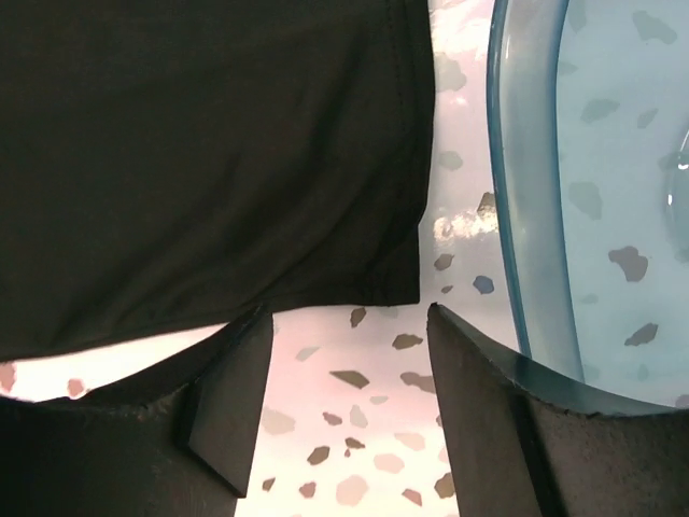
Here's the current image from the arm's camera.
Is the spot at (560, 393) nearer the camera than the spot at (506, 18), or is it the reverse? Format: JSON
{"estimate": "spot at (560, 393)"}
